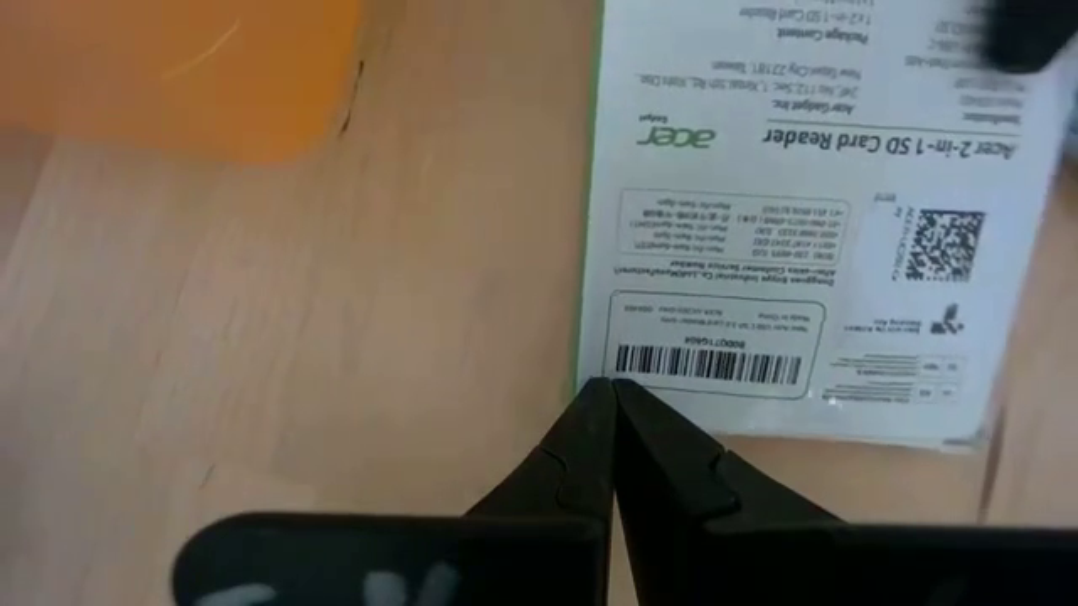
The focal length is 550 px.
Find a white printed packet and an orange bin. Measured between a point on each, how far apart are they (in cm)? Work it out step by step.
White printed packet: pixel (826, 160), depth ≈ 10.7 cm
Orange bin: pixel (214, 78), depth ≈ 13.9 cm
Gap across the image ≈ 14.3 cm
Depth gap = 13.9 − 10.7 = 3.2 cm
Distance = √(gap across the image² + depth gap²) = √(14.3² + 3.2²) = 14.7 cm
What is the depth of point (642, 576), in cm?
8.0
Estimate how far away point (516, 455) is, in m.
0.119
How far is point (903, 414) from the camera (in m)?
0.109
